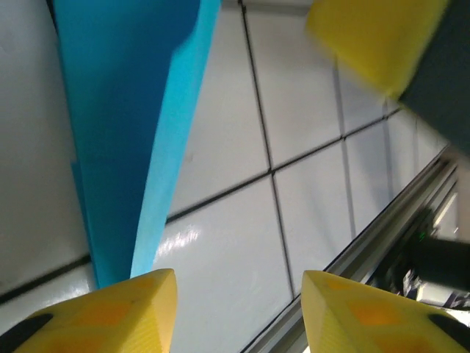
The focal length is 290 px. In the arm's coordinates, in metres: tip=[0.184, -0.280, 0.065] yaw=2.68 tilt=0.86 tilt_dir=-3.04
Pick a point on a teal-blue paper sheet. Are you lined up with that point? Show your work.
Teal-blue paper sheet: pixel (134, 54)
Going straight down, the gripper lands at: (152, 248)
Offset right in the picture ≈ -0.009 m
Offset up in the picture ≈ 0.085 m
Picture right, in the arm's axes = (cos(yaw), sin(yaw)) = (cos(2.68), sin(2.68)) = (-0.895, 0.445)
Picture up, in the arm's axes = (-sin(yaw), cos(yaw)) = (-0.445, -0.895)
Move = offset right · picture right + offset up · picture up = -0.009 · (-0.895, 0.445) + 0.085 · (-0.445, -0.895) = (-0.030, -0.080) m
Target = tip + move = (0.184, -0.280) + (-0.030, -0.080) = (0.154, -0.360) m
Distance to move = √((-0.030)² + (-0.080)²) = 0.085 m
Lined up (within 0.02 m)? 0.085 ≥ 0.02, so no
